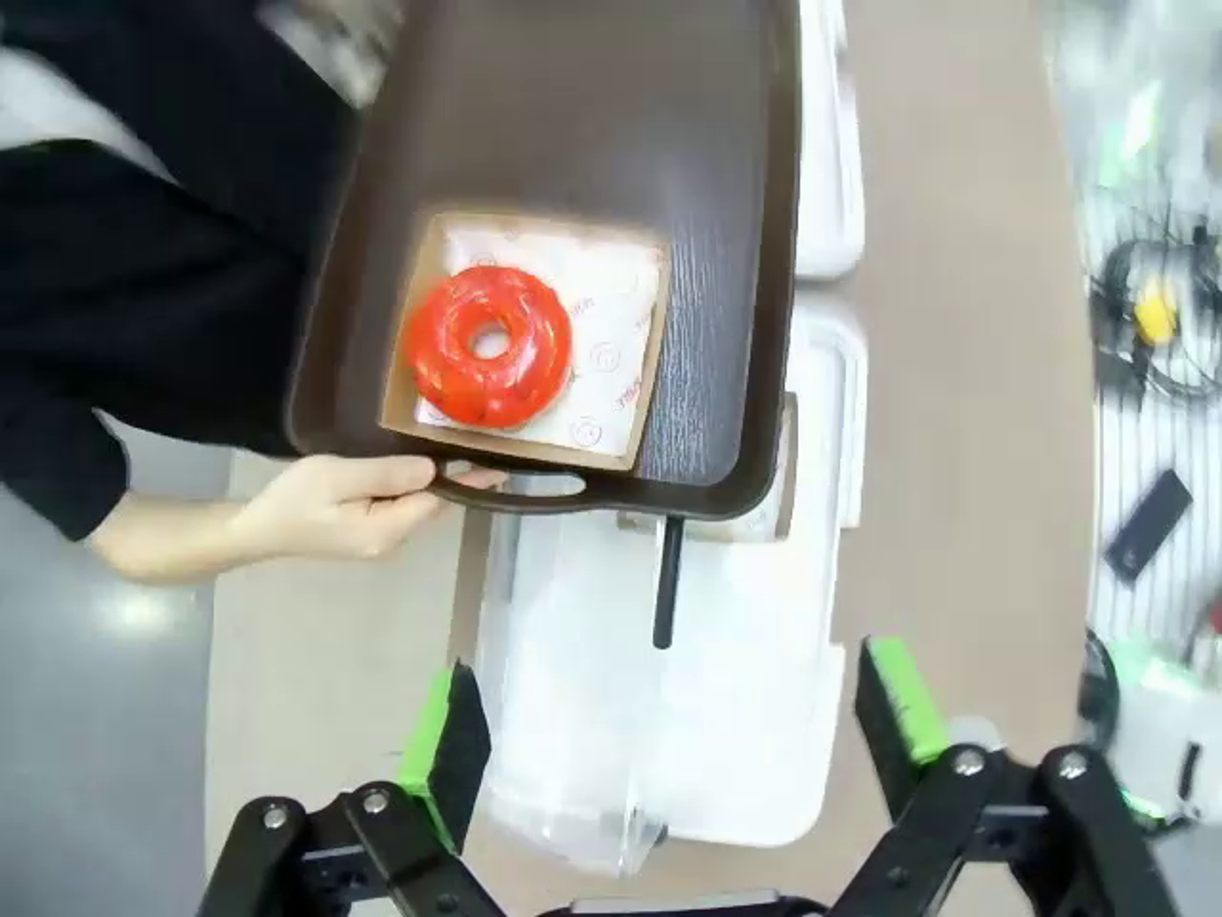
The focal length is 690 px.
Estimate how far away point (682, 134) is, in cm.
39.0
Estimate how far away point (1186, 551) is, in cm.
63.2
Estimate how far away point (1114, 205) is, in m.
0.701
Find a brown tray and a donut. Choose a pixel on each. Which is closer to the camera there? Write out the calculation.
Brown tray: at (634, 113), depth ≈ 39.5 cm
Donut: at (499, 392), depth ≈ 35.6 cm
Compare the depths: 35.6 < 39.5
Answer: donut
